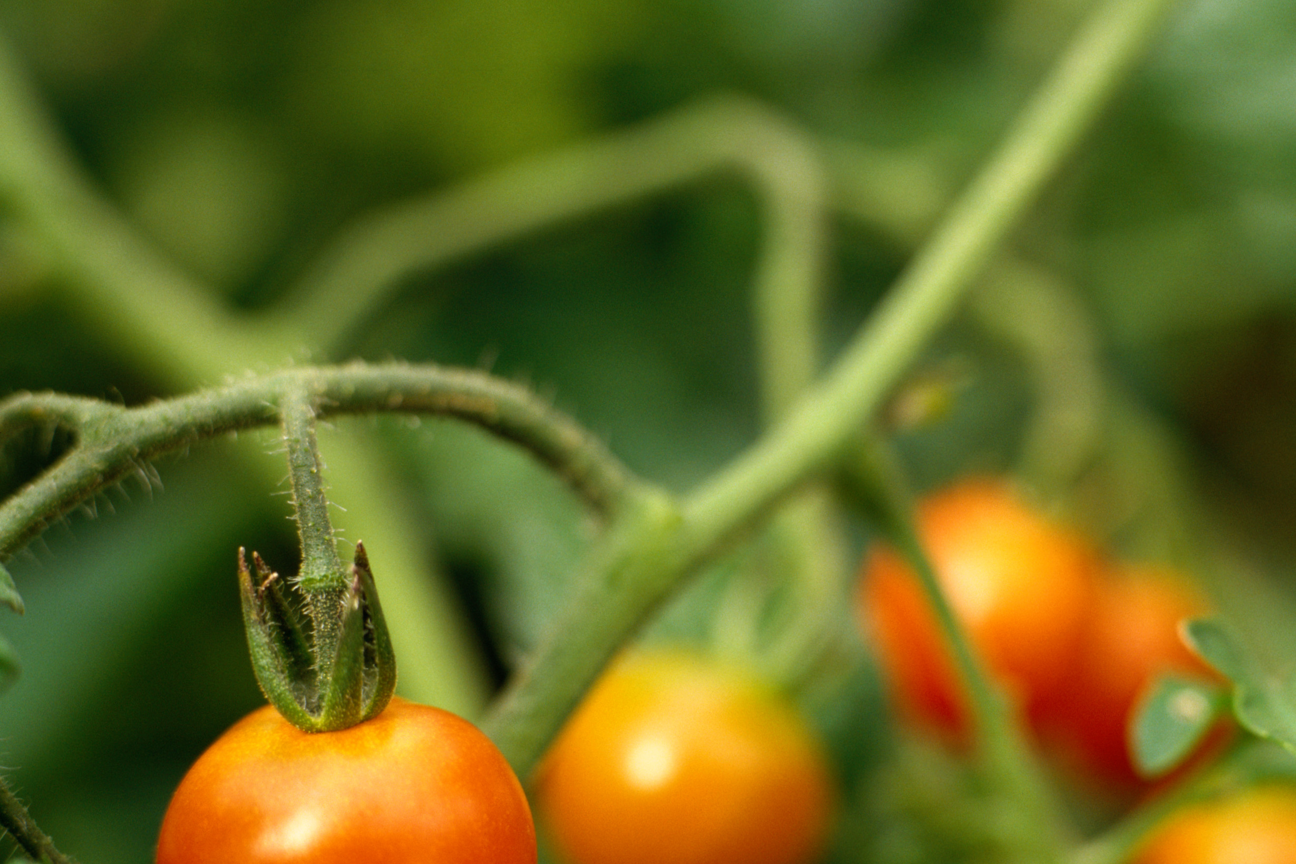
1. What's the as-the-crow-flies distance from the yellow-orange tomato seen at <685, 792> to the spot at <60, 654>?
Roughly 10.8 centimetres
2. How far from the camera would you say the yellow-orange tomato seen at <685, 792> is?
Roughly 21.7 centimetres
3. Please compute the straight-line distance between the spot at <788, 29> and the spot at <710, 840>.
Roughly 16.1 centimetres
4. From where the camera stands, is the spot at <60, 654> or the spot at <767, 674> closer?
The spot at <767, 674>
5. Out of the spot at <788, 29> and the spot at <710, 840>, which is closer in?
The spot at <710, 840>
